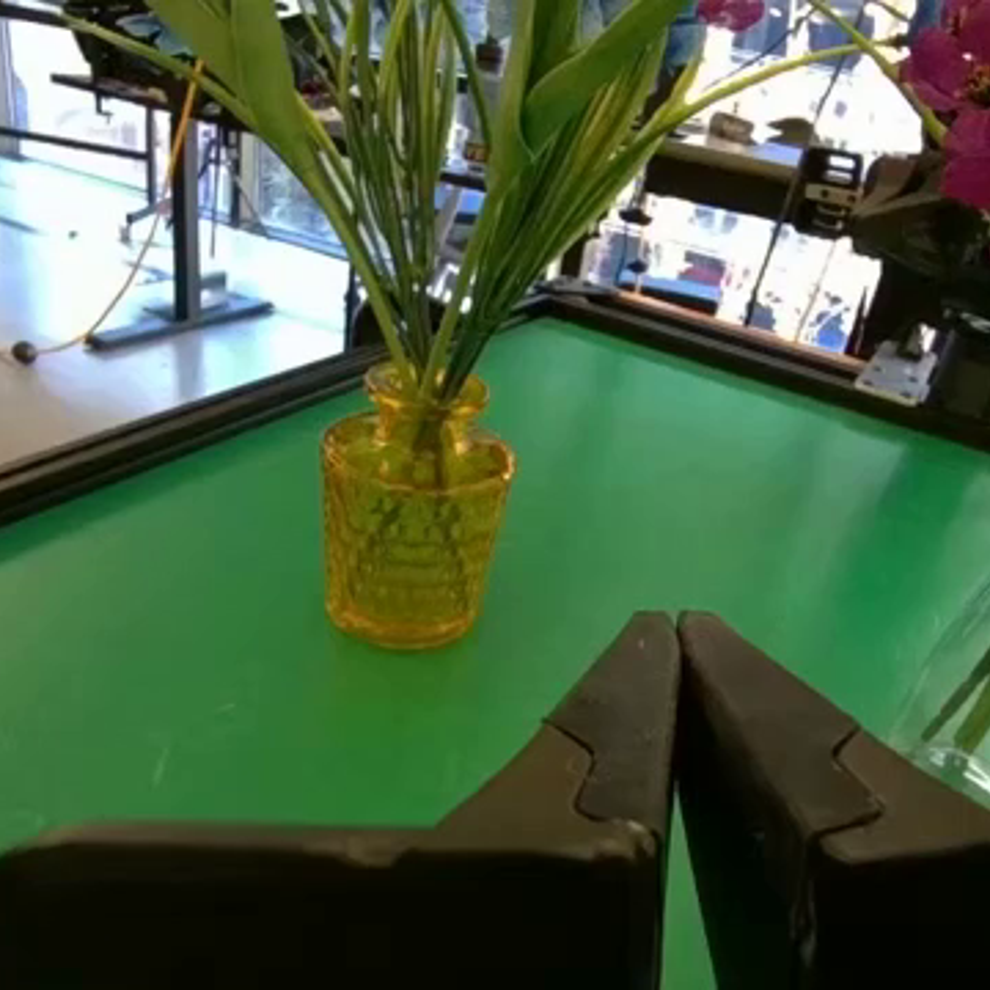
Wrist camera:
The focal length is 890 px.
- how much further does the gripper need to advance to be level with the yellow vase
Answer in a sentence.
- The yellow vase is 8.0in ahead.
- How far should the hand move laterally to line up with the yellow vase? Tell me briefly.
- Roughly 2.6in left for the yellow vase.
